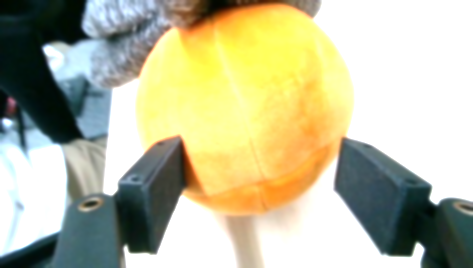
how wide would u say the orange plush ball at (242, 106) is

9.7 centimeters

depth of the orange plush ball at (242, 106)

10.0 centimeters

